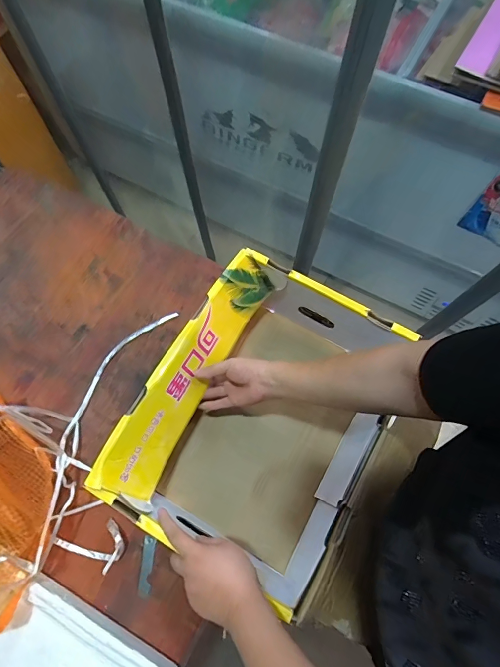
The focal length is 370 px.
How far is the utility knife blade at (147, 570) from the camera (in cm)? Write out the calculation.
Edges: (150, 536), (142, 597)
Real size: about 10.2 cm
Size in pixels = sqrt((150 - 142)^2 + (597 - 536)^2) = 62 px
Depth = focal length * real size / size in pixels = 370 * 10.2 / 62 = 60.9 cm
